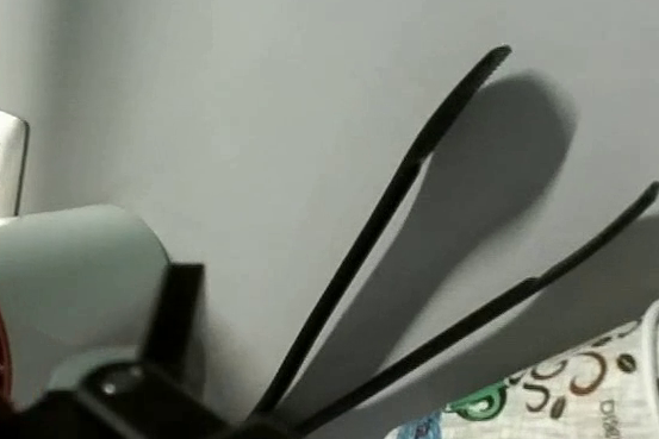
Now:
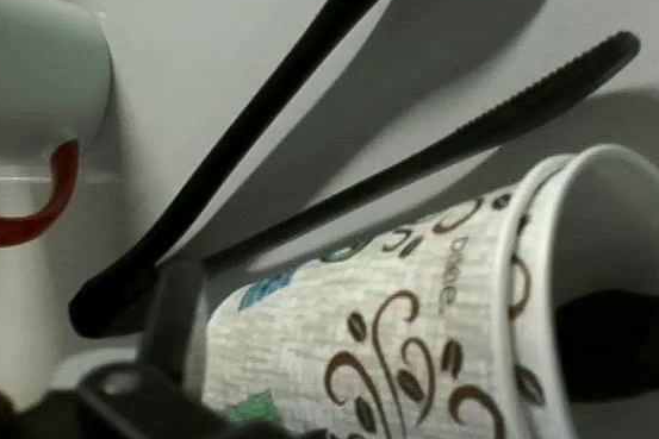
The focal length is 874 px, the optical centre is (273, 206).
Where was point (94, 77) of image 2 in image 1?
[153, 268]
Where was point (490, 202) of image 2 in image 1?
[614, 362]
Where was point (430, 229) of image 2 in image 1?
[567, 388]
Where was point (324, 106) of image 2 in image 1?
[385, 260]
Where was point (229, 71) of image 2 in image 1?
[284, 243]
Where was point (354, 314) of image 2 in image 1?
out of view
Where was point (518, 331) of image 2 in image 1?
out of view
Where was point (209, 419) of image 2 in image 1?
on the gripper
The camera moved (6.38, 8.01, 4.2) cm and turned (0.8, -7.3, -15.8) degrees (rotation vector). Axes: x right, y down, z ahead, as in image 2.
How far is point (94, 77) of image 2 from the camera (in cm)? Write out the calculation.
Same point in image 1: (153, 268)
Lens distortion: small
Without the rotation = (153, 268) rotated by (-0.8, 7.3, 15.8) degrees = (250, 260)
Shift in y = 260 - 77 = 183 px
Pixels from centre = 260 - 206 = 54 px
Depth = (focal length * move down - pixels from centre * move ahead) / shift = (874 * 8.01 - 54 * 4.2) / 183 = (7000.74 - 226.8) / 183 = 6773.94 / 183 = 37.0 cm
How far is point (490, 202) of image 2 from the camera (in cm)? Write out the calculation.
Same point in image 1: (614, 362)
Lens distortion: small
Without the rotation = (614, 362) rotated by (-0.8, 7.3, 15.8) degrees = (688, 492)
Shift in y = 492 - 202 = 290 px
Pixels from centre = 492 - 206 = 286 px
Depth = (focal length * move down - pixels from centre * move ahead) / shift = (874 * 8.01 - 286 * 4.2) / 290 = (7000.74 - 1201.2) / 290 = 5799.54 / 290 = 20.0 cm
